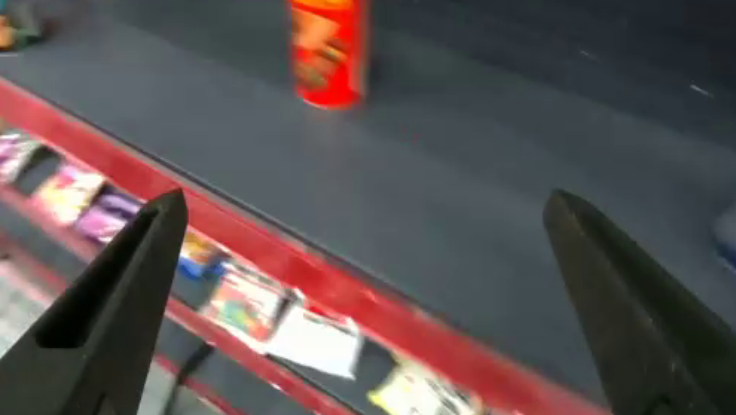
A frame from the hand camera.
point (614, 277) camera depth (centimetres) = 9.9
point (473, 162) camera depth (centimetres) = 44.6
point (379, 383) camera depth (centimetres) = 73.4
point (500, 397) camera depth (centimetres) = 33.4
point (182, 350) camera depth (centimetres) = 116.9
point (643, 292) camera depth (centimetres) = 9.4
